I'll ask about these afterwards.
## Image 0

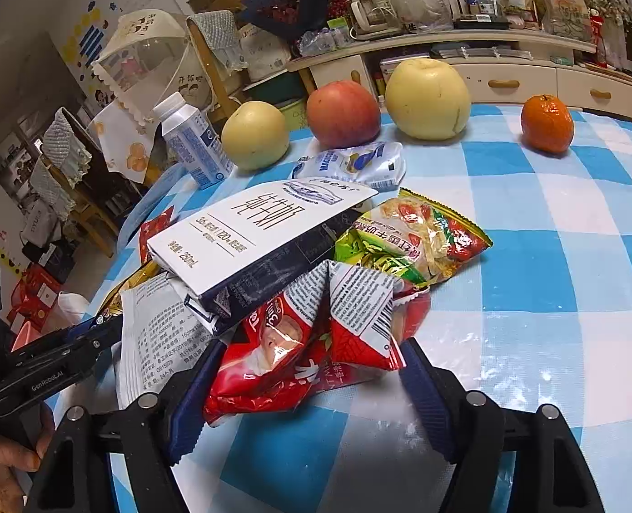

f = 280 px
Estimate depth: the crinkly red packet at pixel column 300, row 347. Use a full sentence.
The crinkly red packet at pixel column 300, row 347 has a depth from the camera of 9.1 centimetres.
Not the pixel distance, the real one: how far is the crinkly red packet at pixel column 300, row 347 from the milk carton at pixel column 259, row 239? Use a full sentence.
The direct distance between the crinkly red packet at pixel column 300, row 347 and the milk carton at pixel column 259, row 239 works out to 5.2 centimetres.
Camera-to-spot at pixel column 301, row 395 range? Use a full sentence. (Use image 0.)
The distance between the lens and the spot at pixel column 301, row 395 is 10.1 centimetres.
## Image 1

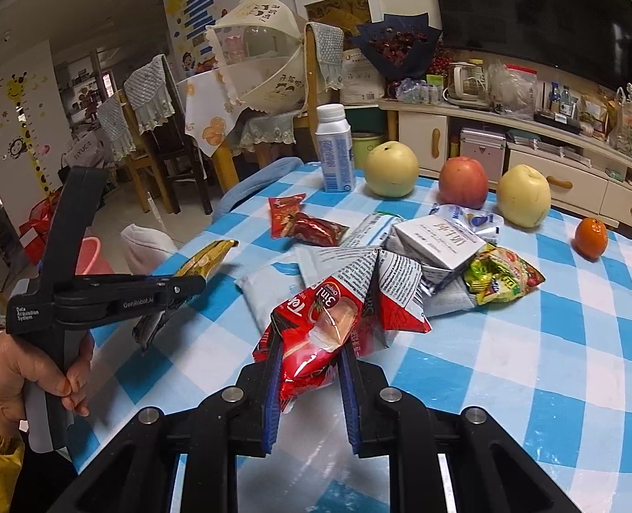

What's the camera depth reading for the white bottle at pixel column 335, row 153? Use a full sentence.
Seen from the camera, the white bottle at pixel column 335, row 153 lies at a depth of 39.0 centimetres.
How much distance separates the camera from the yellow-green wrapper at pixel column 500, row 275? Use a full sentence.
From the viewpoint of this photo, the yellow-green wrapper at pixel column 500, row 275 is 20.2 centimetres away.
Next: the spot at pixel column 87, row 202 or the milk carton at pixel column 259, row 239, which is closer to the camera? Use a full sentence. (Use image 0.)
Of the spot at pixel column 87, row 202 and the milk carton at pixel column 259, row 239, nearest the camera position is the milk carton at pixel column 259, row 239.
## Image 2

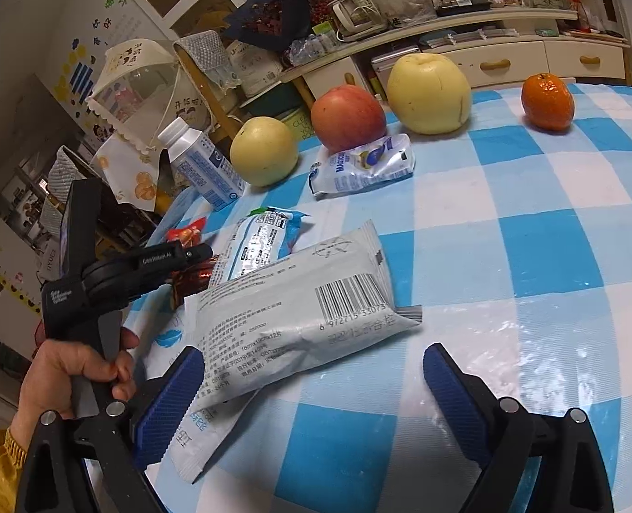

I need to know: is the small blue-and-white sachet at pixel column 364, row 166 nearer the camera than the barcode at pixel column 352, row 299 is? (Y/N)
N
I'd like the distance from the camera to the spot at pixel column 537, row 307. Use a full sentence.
The estimated depth of the spot at pixel column 537, row 307 from the camera is 10.2 centimetres.
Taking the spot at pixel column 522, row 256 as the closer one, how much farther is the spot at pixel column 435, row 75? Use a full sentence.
The distance from the camera to the spot at pixel column 435, row 75 exceeds that to the spot at pixel column 522, row 256 by 5.8 centimetres.
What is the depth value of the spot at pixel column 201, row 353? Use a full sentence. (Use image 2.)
Measured from the camera, the spot at pixel column 201, row 353 is 10.7 centimetres away.
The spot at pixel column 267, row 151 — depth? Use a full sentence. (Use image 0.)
The depth of the spot at pixel column 267, row 151 is 28.9 centimetres.
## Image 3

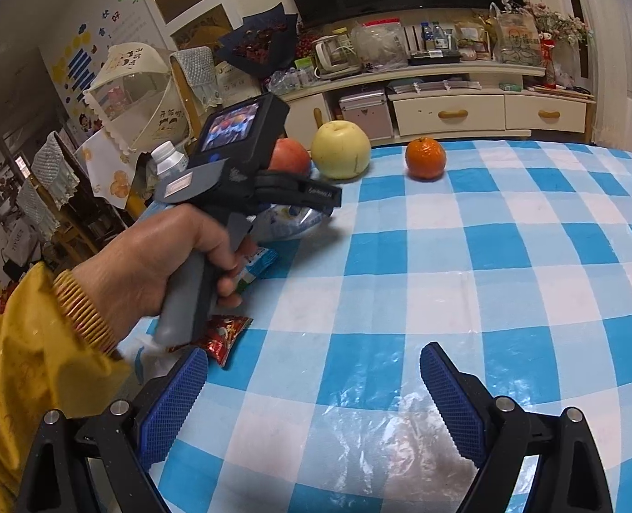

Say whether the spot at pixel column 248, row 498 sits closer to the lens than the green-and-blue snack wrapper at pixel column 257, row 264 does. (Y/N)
Y
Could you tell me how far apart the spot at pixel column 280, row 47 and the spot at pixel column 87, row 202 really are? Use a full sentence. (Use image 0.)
The direct distance between the spot at pixel column 280, row 47 and the spot at pixel column 87, row 202 works out to 138.9 centimetres.
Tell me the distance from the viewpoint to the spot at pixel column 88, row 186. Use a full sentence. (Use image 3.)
The spot at pixel column 88, row 186 is at a depth of 108.5 centimetres.
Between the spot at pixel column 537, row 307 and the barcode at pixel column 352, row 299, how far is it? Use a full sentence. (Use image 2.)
A string stretched from the barcode at pixel column 352, row 299 to the spot at pixel column 537, row 307 would measure 9.4 centimetres.
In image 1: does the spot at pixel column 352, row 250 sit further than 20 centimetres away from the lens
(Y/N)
Y
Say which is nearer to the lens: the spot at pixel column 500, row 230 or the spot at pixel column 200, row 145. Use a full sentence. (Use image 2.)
Comparing the spot at pixel column 500, row 230 and the spot at pixel column 200, row 145, the smaller distance from the camera belongs to the spot at pixel column 500, row 230.
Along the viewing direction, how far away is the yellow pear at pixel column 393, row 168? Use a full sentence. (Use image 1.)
The camera is separated from the yellow pear at pixel column 393, row 168 by 35.7 centimetres.
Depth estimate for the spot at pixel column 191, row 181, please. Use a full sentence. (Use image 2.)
The spot at pixel column 191, row 181 is at a depth of 32.6 centimetres.
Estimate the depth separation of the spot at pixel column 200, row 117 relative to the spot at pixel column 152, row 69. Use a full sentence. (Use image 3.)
The front-to-back separation from the spot at pixel column 152, row 69 back to the spot at pixel column 200, row 117 is 32.1 centimetres.
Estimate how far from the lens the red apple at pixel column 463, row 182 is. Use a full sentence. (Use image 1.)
The range from the camera to the red apple at pixel column 463, row 182 is 31.4 centimetres.
